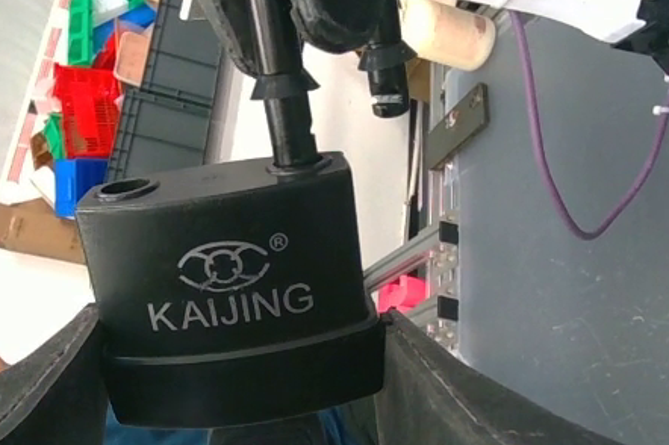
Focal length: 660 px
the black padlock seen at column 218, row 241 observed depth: 12.0 centimetres.
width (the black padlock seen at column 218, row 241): 5.1 centimetres.
